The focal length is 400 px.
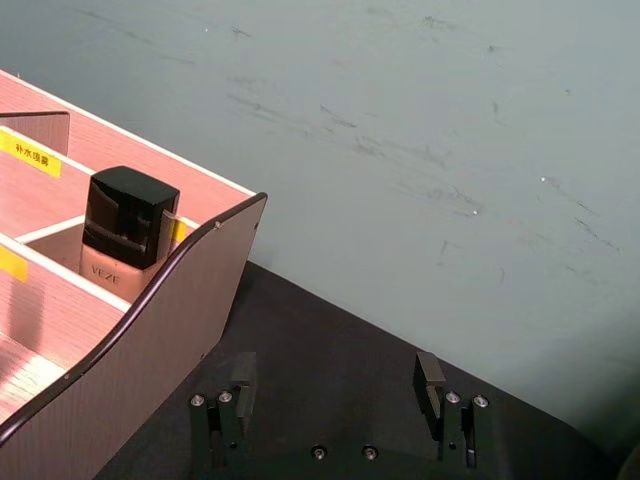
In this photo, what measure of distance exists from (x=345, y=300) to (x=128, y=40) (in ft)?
1.21

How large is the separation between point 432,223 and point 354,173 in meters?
0.09

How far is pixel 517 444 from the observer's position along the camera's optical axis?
349 mm

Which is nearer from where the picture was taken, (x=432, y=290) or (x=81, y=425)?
(x=81, y=425)

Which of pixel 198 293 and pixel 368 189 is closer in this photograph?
pixel 198 293

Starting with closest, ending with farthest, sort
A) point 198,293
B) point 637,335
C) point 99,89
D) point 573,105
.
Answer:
point 198,293 → point 573,105 → point 637,335 → point 99,89

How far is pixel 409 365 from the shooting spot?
386 millimetres

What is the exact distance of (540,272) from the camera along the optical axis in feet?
1.22

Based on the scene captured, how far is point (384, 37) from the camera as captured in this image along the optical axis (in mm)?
344

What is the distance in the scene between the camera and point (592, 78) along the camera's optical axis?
309mm

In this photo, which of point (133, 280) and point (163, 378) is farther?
point (163, 378)

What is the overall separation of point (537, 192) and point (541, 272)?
78mm

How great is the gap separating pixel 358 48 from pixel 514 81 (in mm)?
137

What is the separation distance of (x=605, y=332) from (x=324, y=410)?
281mm

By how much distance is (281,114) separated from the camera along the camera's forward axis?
0.40 metres

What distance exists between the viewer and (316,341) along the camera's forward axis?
1.212 feet

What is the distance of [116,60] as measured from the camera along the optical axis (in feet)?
1.42

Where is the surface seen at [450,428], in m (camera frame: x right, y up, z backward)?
(0.042, -0.060, -0.125)

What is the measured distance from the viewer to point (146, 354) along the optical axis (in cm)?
20.2

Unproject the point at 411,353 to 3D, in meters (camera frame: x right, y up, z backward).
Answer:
(0.097, -0.117, -0.405)

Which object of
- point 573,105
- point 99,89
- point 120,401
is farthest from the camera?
point 99,89

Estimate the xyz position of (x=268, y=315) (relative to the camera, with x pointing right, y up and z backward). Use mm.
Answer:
(-47, -72, -378)

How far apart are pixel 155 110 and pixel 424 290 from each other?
355 mm
